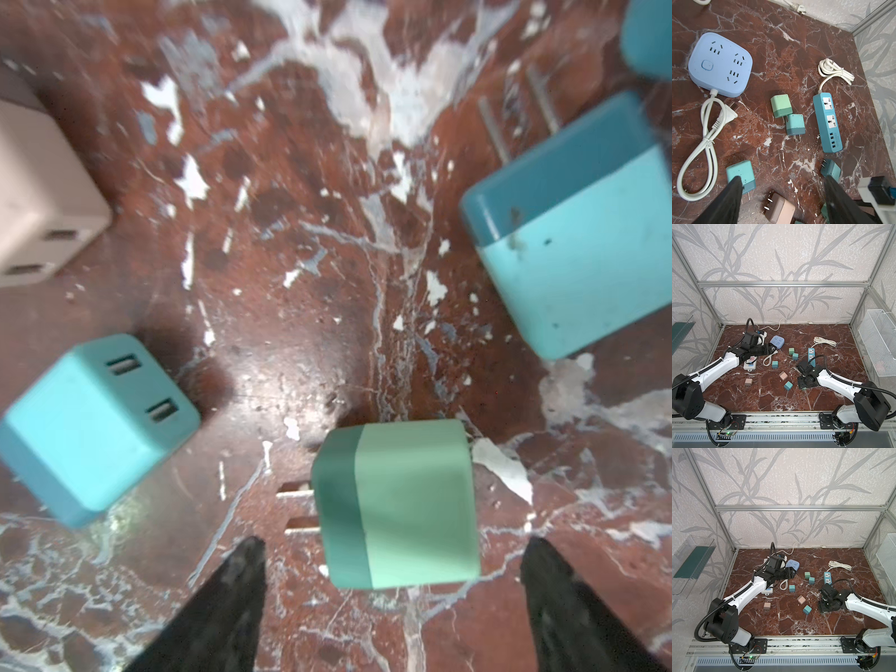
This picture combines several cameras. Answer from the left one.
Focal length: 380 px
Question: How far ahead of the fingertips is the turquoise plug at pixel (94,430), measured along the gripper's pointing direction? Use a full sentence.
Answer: Along where the gripper points, the separation between its tips and the turquoise plug at pixel (94,430) is 29mm.

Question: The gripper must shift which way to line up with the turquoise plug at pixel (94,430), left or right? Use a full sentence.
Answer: The turquoise plug at pixel (94,430) lies to the gripper's left.

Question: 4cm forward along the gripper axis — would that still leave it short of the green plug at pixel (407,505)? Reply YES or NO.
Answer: NO

